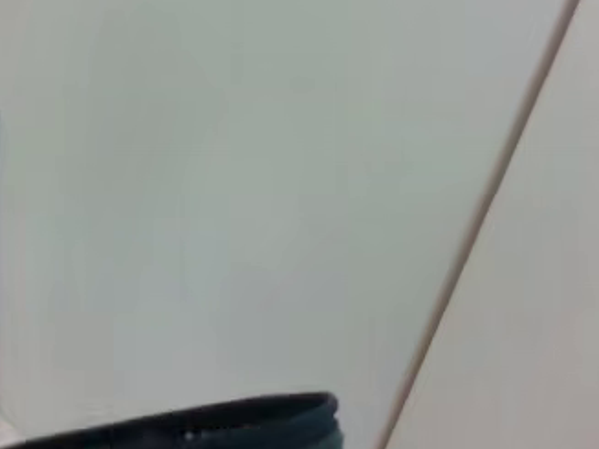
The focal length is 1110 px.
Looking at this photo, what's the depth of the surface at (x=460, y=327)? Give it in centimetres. about 35.5 cm
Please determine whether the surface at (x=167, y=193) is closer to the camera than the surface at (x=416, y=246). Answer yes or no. no
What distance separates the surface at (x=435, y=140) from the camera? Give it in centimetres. about 35.4 cm
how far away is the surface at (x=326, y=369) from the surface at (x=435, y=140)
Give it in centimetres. about 9.0 cm
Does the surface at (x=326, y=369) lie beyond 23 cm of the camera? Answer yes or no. yes
